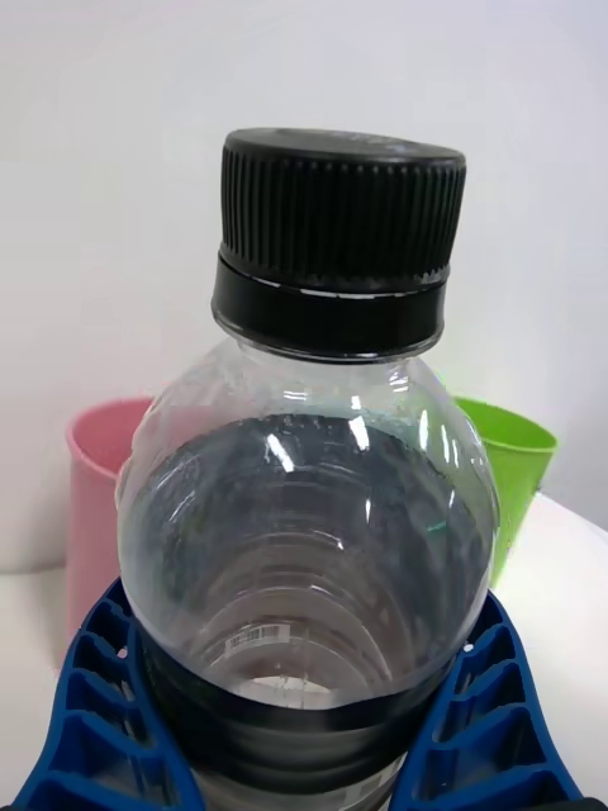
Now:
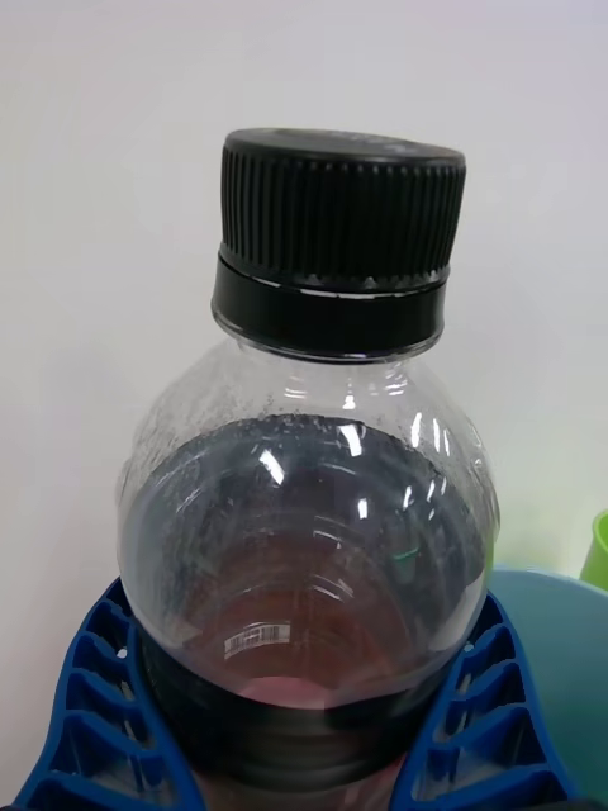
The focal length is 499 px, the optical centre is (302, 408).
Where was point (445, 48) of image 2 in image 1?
[328, 72]
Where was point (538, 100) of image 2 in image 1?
[389, 109]
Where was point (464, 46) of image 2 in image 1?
[339, 72]
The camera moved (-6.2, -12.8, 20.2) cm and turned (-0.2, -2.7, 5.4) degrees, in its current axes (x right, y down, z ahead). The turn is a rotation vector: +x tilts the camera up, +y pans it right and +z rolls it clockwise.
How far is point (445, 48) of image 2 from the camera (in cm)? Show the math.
In image 1: (328, 72)
Lens distortion: small
With the camera's turn undone = (328, 72) rotated by (0.2, 2.7, -5.4) degrees = (320, 67)
Parallax in x = 320 - 445 = -125 px
Pixels from centre = 320 - 302 = 18 px
Depth = (focal length * move right - pixels from centre * move ahead) / parallax = (499 * (-6.2) - 18 * 20.2) / (-125) = (-3093.8 - 363.6) / (-125) = -3457.4 / (-125) = 27.7 cm
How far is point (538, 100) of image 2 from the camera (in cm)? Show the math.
In image 1: (389, 109)
Lens distortion: small
With the camera's turn undone = (389, 109) rotated by (0.2, 2.7, -5.4) degrees = (385, 96)
Parallax in x = 385 - 538 = -153 px
Pixels from centre = 385 - 302 = 83 px
Depth = (focal length * move right - pixels from centre * move ahead) / parallax = (499 * (-6.2) - 83 * 20.2) / (-153) = (-3093.8 - 1676.6) / (-153) = -4770.4 / (-153) = 31.2 cm
